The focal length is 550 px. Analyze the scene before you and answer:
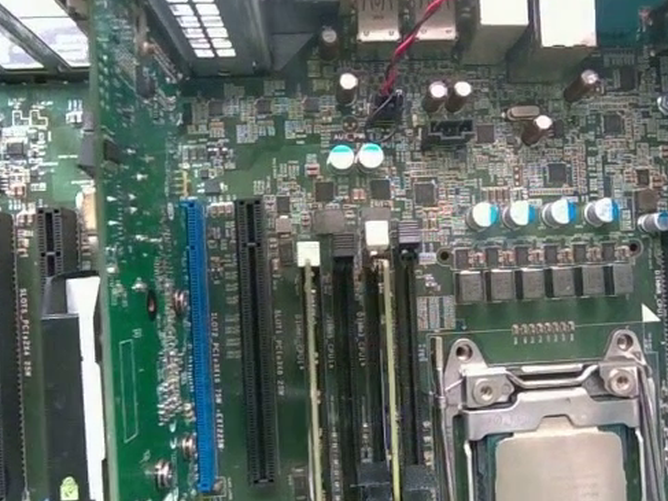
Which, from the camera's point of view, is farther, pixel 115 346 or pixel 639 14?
pixel 639 14

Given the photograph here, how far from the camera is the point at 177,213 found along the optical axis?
0.162 metres

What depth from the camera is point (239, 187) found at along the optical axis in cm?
18.3

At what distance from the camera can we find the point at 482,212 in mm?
175

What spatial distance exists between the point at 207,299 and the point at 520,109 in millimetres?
122

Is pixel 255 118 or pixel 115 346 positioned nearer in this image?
pixel 115 346

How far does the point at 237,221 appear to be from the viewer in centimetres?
17.4

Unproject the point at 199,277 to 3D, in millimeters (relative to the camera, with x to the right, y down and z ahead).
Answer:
(-43, 9, 175)

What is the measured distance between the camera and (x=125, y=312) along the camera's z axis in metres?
0.117

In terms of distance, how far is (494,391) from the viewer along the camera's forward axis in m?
0.173

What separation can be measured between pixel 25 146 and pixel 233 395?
10.6cm

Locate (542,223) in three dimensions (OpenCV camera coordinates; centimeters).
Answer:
(7.1, -0.9, 18.3)

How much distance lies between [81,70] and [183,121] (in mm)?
34

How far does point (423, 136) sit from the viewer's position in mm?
182

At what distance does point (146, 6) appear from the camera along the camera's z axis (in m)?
0.138

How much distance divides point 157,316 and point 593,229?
5.64 inches
